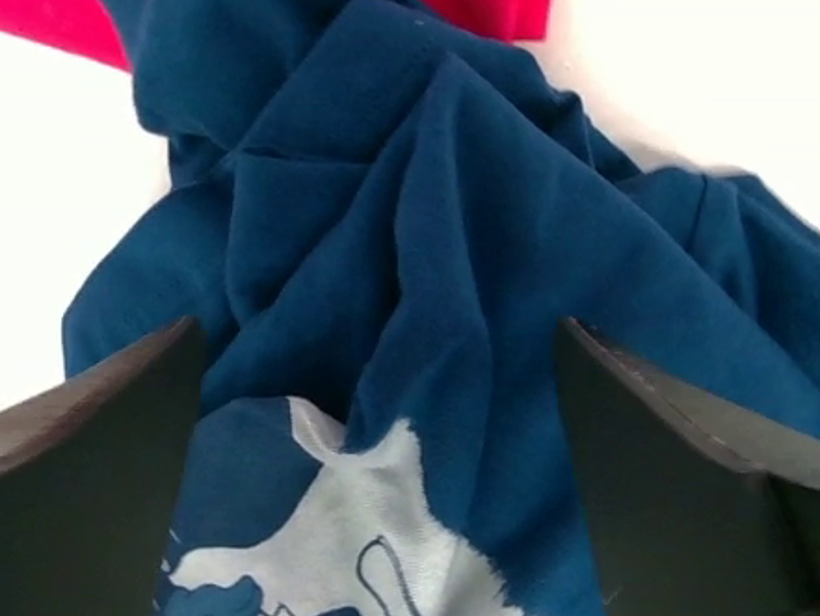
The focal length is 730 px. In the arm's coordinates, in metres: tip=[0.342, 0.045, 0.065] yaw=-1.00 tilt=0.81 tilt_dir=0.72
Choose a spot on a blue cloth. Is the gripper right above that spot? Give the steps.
Blue cloth: at (389, 213)
Where the gripper would land: (375, 340)
Error right in the picture ≈ 0.002 m
Error up in the picture ≈ 0.026 m
Picture right, in the arm's axes = (cos(yaw), sin(yaw)) = (cos(-1.00), sin(-1.00)) = (0.540, -0.841)
Picture up, in the arm's axes = (-sin(yaw), cos(yaw)) = (0.841, 0.540)
Move = error right × picture right + error up × picture up = 0.002 × (0.540, -0.841) + 0.026 × (0.841, 0.540) = (0.023, 0.012) m
New position = tip + move = (0.342, 0.045) + (0.023, 0.012) = (0.365, 0.057) m
Distance to move = √(0.023² + 0.012²) = 0.026 m
Lined up (within 0.02 m)? 0.026 ≥ 0.02, so no
